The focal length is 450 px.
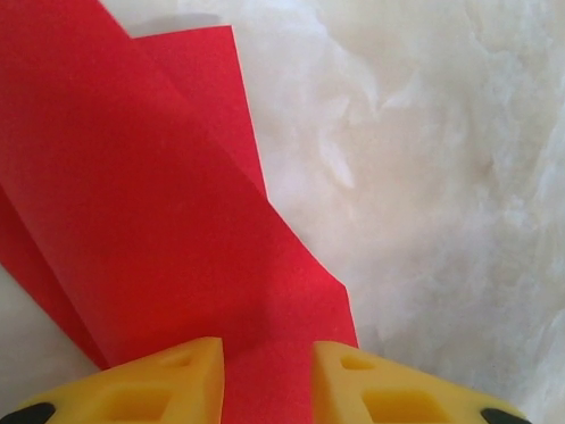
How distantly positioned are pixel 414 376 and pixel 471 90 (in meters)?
0.129

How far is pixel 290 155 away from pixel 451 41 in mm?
86

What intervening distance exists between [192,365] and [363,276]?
2.91 inches

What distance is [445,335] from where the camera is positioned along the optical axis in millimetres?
173

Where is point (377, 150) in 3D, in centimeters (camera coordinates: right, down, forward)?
(2.9, -1.9, 13.8)

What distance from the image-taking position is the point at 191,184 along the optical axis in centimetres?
9.0

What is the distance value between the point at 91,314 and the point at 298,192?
0.196 feet

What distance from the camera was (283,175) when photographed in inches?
4.54

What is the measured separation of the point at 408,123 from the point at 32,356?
0.403 feet

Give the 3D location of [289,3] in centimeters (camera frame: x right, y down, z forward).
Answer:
(0.2, -5.2, 11.1)

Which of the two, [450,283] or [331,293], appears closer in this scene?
[331,293]

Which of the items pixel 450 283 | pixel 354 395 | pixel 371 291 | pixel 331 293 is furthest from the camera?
pixel 450 283

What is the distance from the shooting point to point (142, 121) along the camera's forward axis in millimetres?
83

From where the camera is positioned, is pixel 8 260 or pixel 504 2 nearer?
pixel 8 260

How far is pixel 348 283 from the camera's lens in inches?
5.32

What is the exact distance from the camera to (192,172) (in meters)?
0.090

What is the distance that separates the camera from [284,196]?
11.6 centimetres

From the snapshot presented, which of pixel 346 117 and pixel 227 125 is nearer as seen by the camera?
pixel 227 125

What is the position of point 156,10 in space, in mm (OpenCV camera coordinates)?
(-26, -41, 89)

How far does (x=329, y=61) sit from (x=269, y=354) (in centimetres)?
7.7

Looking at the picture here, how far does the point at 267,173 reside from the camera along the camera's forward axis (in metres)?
0.112

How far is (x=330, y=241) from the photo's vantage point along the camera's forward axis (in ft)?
0.423

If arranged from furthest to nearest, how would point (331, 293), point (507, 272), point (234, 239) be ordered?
point (507, 272) > point (331, 293) > point (234, 239)
